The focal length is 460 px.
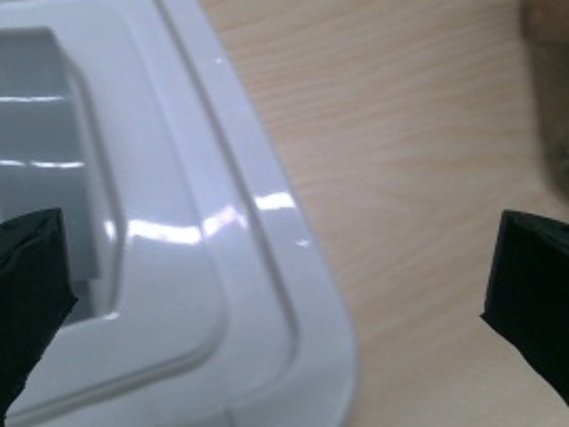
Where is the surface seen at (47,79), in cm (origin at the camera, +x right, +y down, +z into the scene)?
(-7.4, -4.2, 13.5)

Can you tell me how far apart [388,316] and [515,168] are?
0.307ft

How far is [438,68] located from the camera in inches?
9.13

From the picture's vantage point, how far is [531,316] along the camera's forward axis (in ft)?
0.280

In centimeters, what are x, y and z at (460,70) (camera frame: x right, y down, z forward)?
(8.6, -7.0, 23.4)

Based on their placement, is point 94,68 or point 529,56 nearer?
point 94,68

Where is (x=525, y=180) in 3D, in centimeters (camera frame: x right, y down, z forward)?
(10.2, -1.4, 20.6)

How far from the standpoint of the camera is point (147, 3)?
21.4cm

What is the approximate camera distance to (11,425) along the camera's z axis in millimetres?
124

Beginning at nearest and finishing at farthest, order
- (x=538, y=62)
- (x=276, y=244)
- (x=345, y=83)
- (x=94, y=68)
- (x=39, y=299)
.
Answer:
(x=39, y=299) → (x=276, y=244) → (x=94, y=68) → (x=345, y=83) → (x=538, y=62)

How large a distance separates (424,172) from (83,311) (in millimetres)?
144

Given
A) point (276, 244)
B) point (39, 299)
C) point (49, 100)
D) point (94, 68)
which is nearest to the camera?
point (39, 299)

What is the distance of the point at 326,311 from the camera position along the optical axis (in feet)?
0.519

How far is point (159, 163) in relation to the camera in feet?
0.574

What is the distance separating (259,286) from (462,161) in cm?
10.9

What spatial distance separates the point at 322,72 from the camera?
0.217m

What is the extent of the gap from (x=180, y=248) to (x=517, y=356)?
12.3cm

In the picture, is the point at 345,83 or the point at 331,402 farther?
the point at 345,83

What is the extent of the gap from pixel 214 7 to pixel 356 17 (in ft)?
0.242

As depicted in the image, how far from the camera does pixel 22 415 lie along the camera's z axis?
0.411ft

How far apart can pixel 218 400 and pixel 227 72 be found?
0.435 feet

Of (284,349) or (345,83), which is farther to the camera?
(345,83)

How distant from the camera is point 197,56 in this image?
0.653 feet
